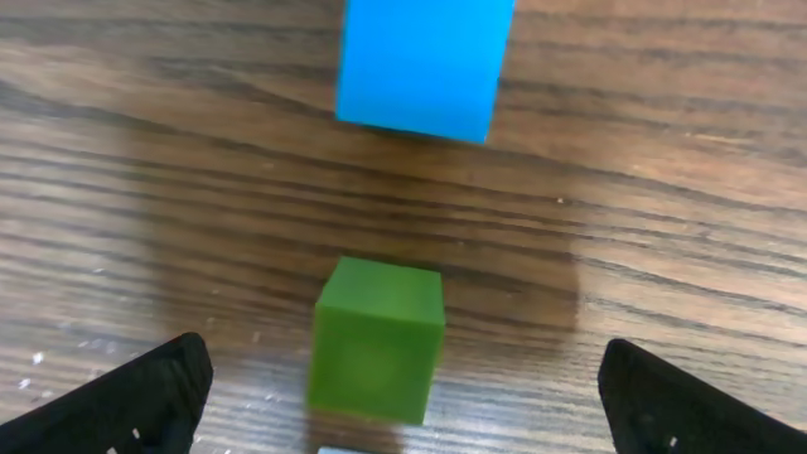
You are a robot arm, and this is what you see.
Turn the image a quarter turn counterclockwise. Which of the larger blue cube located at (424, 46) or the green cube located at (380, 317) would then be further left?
the larger blue cube
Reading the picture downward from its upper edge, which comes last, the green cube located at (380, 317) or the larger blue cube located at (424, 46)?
the green cube
